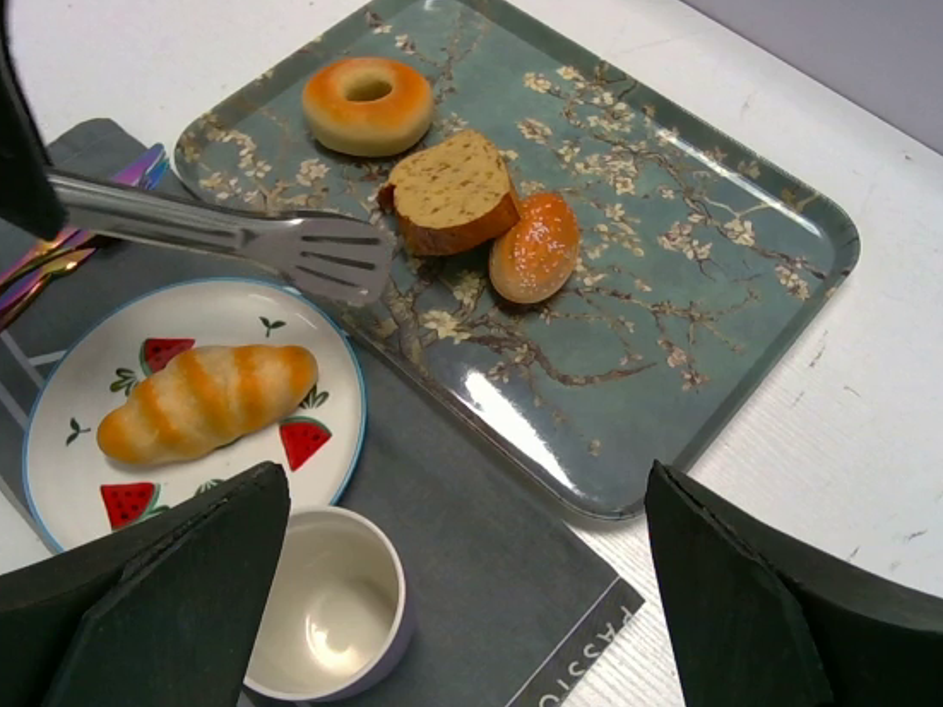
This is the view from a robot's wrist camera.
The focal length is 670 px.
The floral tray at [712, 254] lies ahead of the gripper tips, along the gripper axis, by 30.9cm.
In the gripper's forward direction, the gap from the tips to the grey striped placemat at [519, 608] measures 6.8cm.
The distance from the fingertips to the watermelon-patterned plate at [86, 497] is 34.6cm.
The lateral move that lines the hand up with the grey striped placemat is 1.9cm to the right.
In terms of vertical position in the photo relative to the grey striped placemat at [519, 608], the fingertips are further up.
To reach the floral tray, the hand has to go right.
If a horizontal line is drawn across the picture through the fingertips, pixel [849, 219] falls above it.
